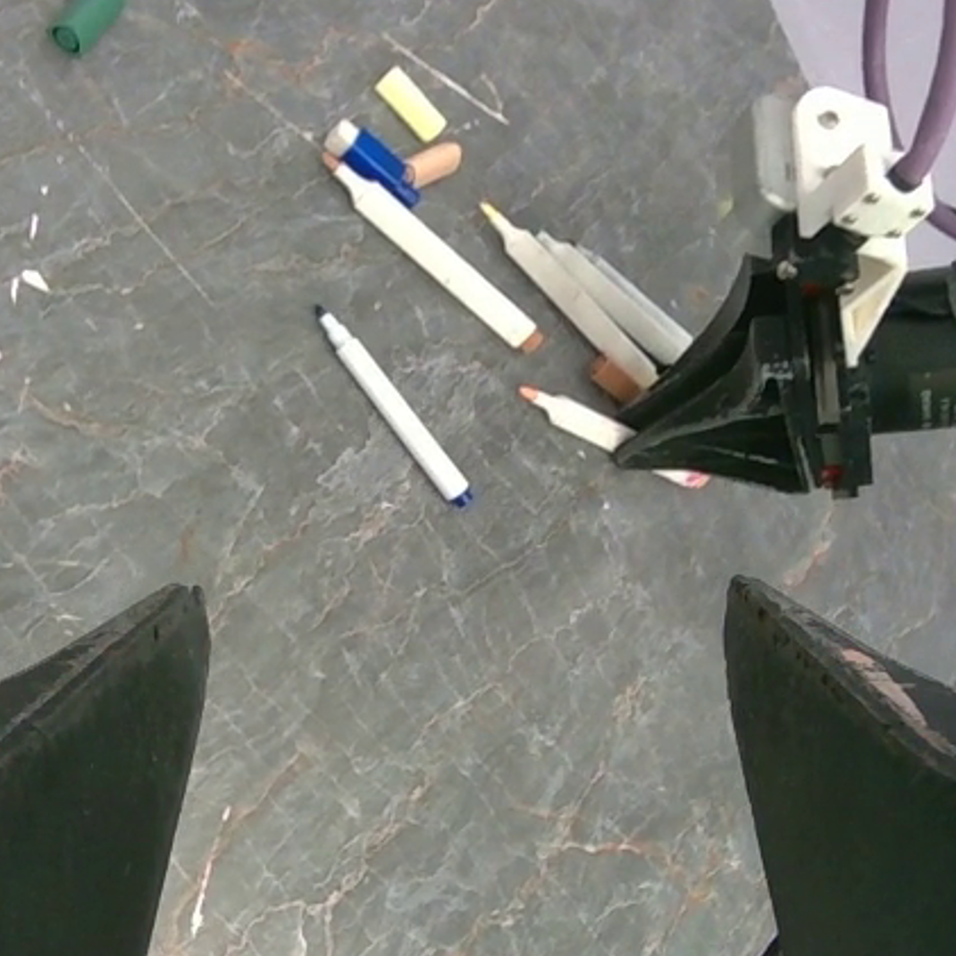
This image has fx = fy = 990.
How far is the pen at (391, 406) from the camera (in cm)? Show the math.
True size: about 8.8 cm
Endpoints: (317, 307), (466, 504)
Apparent size = sqrt((466 - 317)^2 + (504 - 307)^2) = 247 px
Distance = focal length * true size / apparent size = 990 * 8.8 / 247 = 35.3 cm
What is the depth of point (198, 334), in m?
0.310
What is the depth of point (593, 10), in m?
0.524
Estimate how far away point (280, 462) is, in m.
0.317
